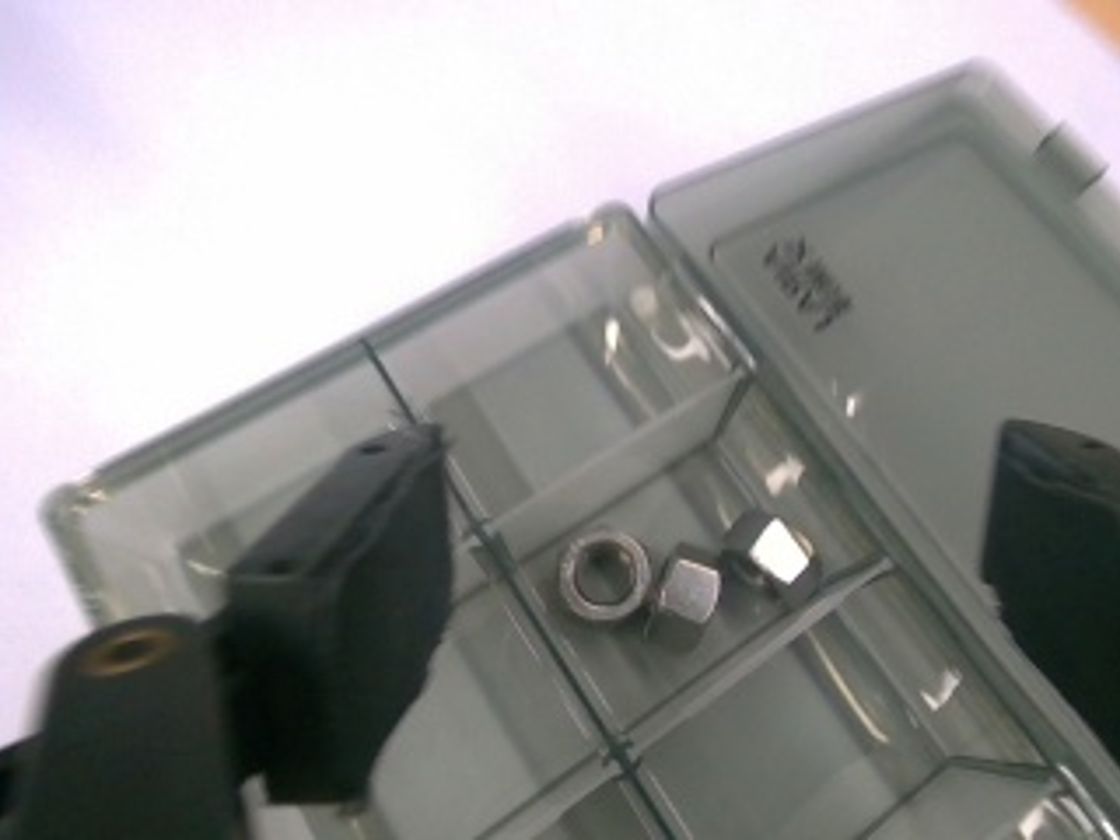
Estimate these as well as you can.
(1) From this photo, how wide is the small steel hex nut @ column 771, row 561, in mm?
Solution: 16
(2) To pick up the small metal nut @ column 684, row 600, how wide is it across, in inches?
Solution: 0.5
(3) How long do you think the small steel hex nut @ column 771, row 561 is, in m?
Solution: 0.025
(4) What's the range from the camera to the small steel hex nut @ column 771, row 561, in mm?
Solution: 180
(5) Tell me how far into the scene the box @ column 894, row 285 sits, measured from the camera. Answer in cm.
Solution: 21.0
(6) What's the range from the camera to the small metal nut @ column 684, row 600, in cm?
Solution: 17.4
